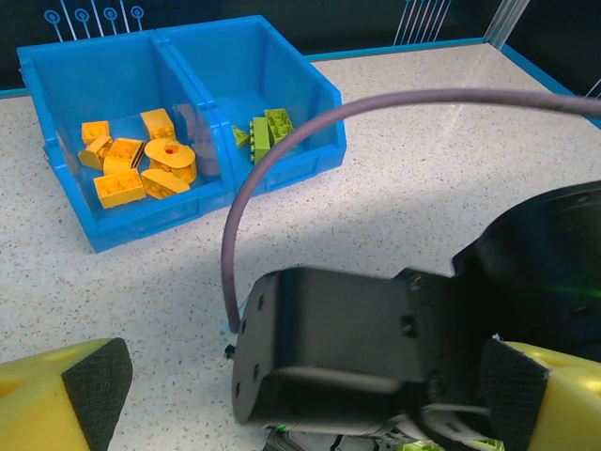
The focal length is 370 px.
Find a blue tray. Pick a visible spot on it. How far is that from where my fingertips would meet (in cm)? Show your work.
Where the fingertips would meet: pixel (305, 359), depth ≈ 9.3 cm
Blue tray: pixel (142, 226), depth ≈ 37.5 cm
Ahead = object depth − fingertip depth = 37.5 − 9.3 = 28.2 cm
Right of the fingertips ≈ -16.4 cm
Down from the fingertips ≈ -3.2 cm
Distance = √(ahead² + right² + down²) = √(28.2² + (-16.4)² + (-3.2)²) = 32.8 cm
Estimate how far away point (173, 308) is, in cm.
36.4
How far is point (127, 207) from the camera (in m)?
0.423
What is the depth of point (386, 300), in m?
0.134
